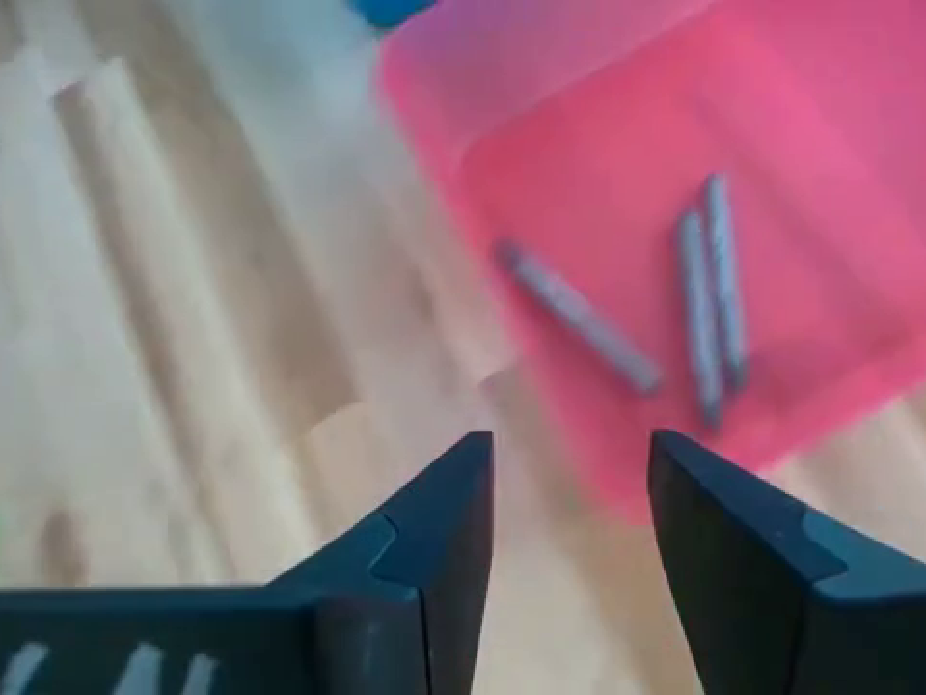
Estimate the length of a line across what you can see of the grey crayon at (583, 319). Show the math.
True size ≈ 8.9 cm
Endpoints: (499, 242), (657, 386)
Apparent size = √((657 − 499)² + (386 − 242)²) = 214 px
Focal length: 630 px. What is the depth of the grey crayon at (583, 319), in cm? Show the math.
Distance from the camera = focal length × true size ÷ apparent size = 630 × 8.9 ÷ 214 = 26.2 cm
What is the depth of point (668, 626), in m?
0.225
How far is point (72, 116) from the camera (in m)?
0.320
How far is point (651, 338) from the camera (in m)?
0.247
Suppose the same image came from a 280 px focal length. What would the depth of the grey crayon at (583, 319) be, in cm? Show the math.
Distance from the camera = focal length × true size ÷ apparent size = 280 × 8.9 ÷ 214 = 11.6 cm
